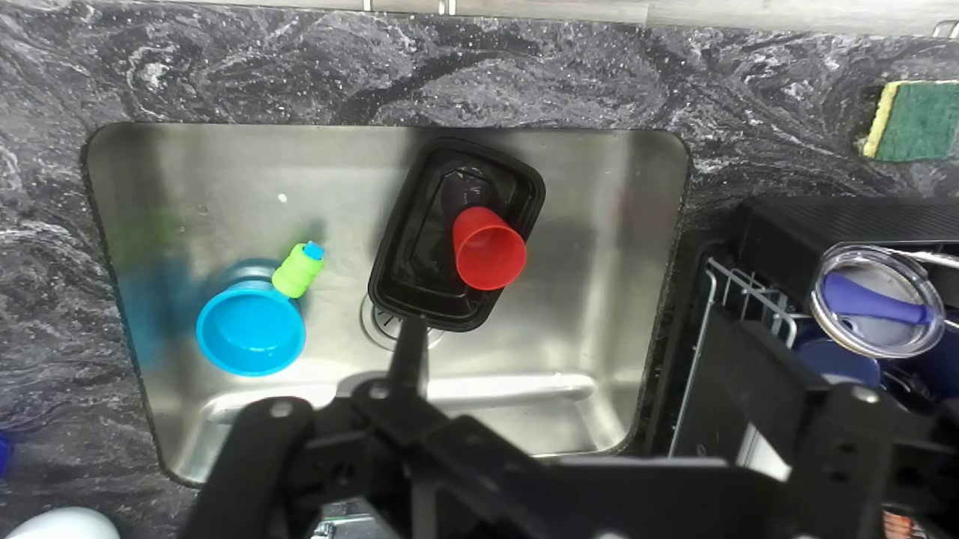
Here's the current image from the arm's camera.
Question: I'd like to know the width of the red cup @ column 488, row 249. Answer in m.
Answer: 0.077 m

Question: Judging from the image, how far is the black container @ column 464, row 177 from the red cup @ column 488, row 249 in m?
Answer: ~0.087 m

